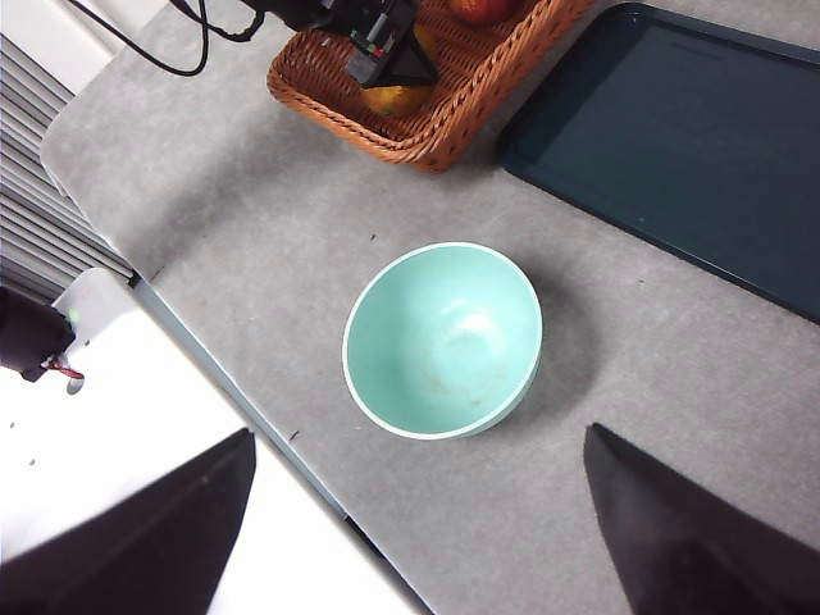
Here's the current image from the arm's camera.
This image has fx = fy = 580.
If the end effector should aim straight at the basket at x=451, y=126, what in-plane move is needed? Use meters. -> 0.021 to the right, 0.045 up
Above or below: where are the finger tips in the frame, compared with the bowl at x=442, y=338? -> below
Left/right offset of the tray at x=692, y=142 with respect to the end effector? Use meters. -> 0.176 to the right
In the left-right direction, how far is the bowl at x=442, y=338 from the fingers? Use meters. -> 0.014 to the right
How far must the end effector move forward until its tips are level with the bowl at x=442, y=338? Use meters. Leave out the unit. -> 0.243
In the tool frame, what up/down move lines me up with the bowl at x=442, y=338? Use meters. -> 0.086 down
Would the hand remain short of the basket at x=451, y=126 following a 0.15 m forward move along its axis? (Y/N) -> Y
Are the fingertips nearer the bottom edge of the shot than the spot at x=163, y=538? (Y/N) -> N
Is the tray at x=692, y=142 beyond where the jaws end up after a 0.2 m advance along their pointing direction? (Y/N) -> Y
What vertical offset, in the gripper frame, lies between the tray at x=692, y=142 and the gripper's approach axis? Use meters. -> 0.035 up
